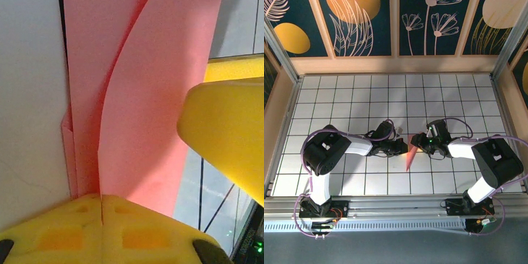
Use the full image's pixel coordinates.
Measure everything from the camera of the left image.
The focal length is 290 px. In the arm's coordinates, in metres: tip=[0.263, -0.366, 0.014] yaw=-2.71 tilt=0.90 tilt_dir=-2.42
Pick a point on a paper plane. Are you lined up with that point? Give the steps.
Paper plane: pixel (146, 74)
Where the gripper would land if lowered vertically: (88, 204)
Gap right in the picture ≈ 0.027 m
Gap up in the picture ≈ 0.042 m
Picture right, in the arm's axes = (cos(yaw), sin(yaw)) = (cos(-2.71), sin(-2.71)) = (-0.908, -0.418)
Picture up, in the arm's axes = (-sin(yaw), cos(yaw)) = (0.418, -0.908)
Move = gap right × picture right + gap up × picture up = 0.027 × (-0.908, -0.418) + 0.042 × (0.418, -0.908) = (-0.007, -0.049) m
New position = tip + move = (0.263, -0.366) + (-0.007, -0.049) = (0.256, -0.415) m
Length of the move = √((-0.007)² + (-0.049)²) = 0.049 m
Lined up (within 0.02 m)? 0.049 ≥ 0.02, so no
